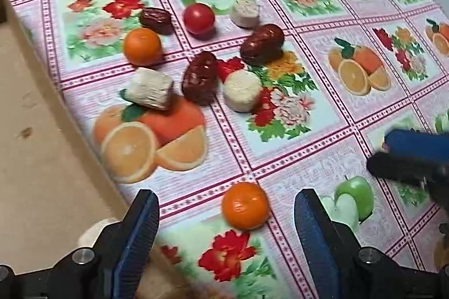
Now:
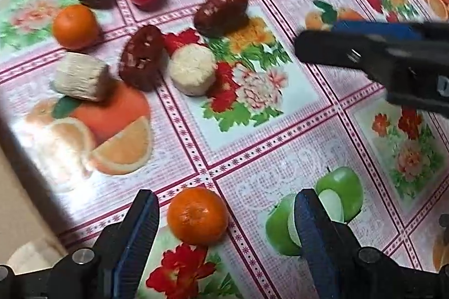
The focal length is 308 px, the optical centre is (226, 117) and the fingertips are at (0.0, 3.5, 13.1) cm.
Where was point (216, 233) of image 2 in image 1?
[257, 222]
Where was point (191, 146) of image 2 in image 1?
[238, 152]
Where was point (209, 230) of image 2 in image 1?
[252, 219]
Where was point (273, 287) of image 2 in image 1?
[302, 271]
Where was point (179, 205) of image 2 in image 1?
[230, 197]
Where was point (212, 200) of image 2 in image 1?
[256, 195]
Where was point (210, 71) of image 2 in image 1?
[257, 92]
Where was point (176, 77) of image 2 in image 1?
[229, 96]
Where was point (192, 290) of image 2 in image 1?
[236, 270]
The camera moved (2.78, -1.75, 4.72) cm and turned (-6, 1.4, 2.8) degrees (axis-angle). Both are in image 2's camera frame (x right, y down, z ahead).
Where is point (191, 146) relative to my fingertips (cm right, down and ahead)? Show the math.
Same point in image 1: (238, 152)
Lens distortion: small
With the camera's turn undone = (238, 152) rotated by (6, -1.4, -2.8) degrees = (231, 119)
Disparity in x = 231 − 191 = 40 px
Pixels from centre = 231 − 226 = 5 px
Depth = (focal length × move right − pixels from centre × move ahead) / disparity = (308 × 2.78 − 5 × 4.72) / 40 = (856.24 − 23.6) / 40 = 832.64 / 40 = 20.8 cm
Right of the camera = (x − centre x) × depth / focal length = (191 − 226) × 20.8 / 308 = -2.4 cm
Down from the camera = (y − centre y) × depth / focal length = (146 − 117) × 20.8 / 308 = 2.0 cm
From the fingertips = (right, down, depth) − fingertips = (-2.4, 2.0, 20.8) − (0.0, 3.5, 13.1) = (-2.4, -1.5, 7.7) cm
Is that point where the fingertips would close? no
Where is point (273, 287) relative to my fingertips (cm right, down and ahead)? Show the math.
Same point in image 1: (302, 271)
Lens distortion: noticeable, but triangulation still works here
With the camera's turn undone = (302, 271) rotated by (6, -1.4, -2.8) degrees = (297, 228)
Disparity in y = 228 − 287 = -59 px
Pixels from centre = 228 − 117 = 111 px
Depth = (focal length × move down − pixels from centre × move ahead) / disparity = (308 × (-1.75) − 111 × 4.72) / (-59) = (-539 − 523.92) / (-59) = -1062.92 / (-59) = 18.0 cm
Right of the camera ≈ 3.1 cm
Down from the camera ≈ 11.3 cm
From the fingertips = (right, down, depth) − fingertips = (3.1, 11.3, 18.0) − (0.0, 3.5, 13.1) = (3.1, 7.8, 4.9) cm
Is that point where the fingertips would close? no
